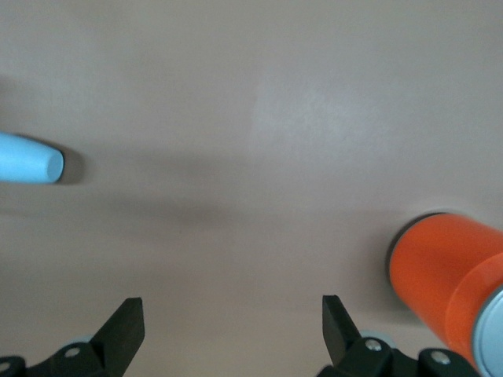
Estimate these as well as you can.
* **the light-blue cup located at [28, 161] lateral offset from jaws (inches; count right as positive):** -12.4
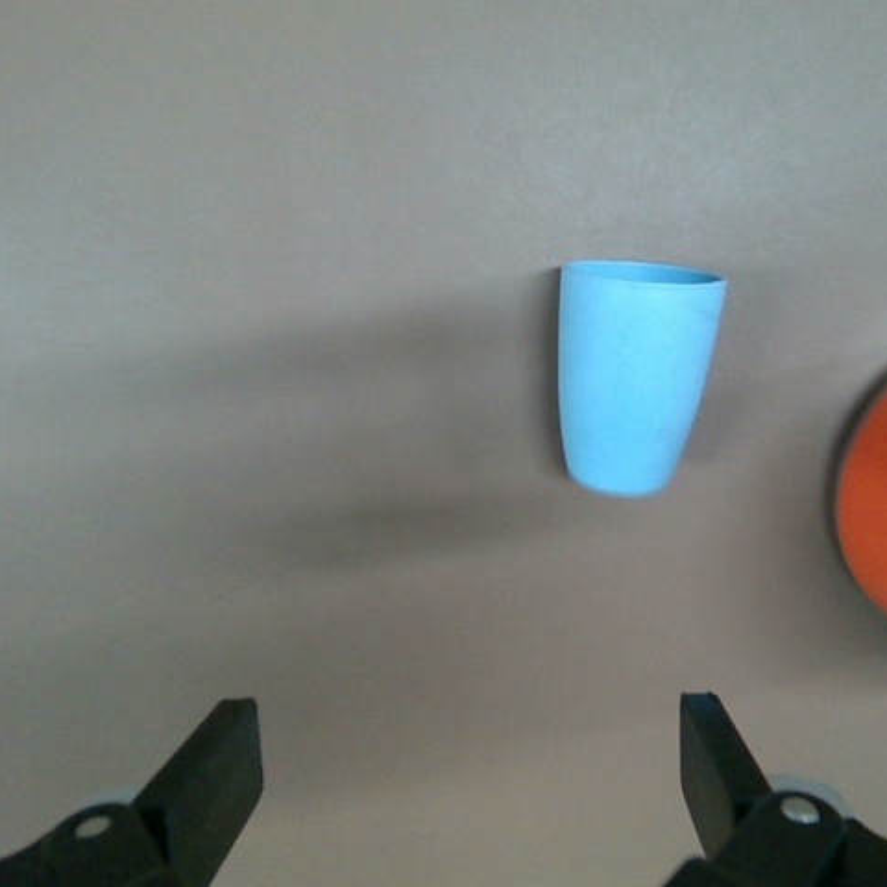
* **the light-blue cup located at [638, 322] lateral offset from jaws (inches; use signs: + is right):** +2.4
